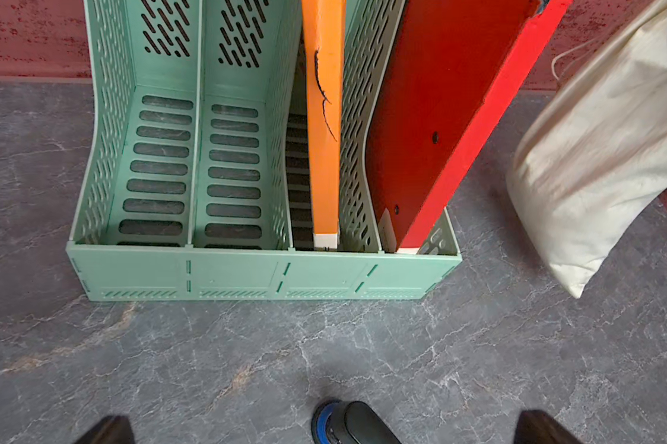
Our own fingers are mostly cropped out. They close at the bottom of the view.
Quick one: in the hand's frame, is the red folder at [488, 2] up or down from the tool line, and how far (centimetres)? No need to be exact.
up by 8
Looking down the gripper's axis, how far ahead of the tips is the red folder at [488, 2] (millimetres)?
172
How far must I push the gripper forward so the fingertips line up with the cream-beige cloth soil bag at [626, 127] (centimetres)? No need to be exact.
29
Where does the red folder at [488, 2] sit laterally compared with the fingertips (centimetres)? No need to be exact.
right by 9
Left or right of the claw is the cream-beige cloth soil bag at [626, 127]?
right
